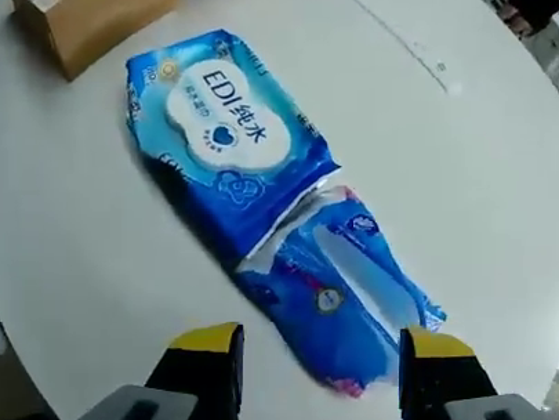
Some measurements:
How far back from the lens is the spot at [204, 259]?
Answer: Roughly 20.8 centimeters from the viewpoint.
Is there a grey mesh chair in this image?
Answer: no
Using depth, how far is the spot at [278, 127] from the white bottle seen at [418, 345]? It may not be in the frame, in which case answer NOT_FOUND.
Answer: NOT_FOUND
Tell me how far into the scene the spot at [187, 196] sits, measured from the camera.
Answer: The camera is 19.2 centimeters from the spot at [187, 196].
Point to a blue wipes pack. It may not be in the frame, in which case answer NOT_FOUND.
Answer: [213, 133]
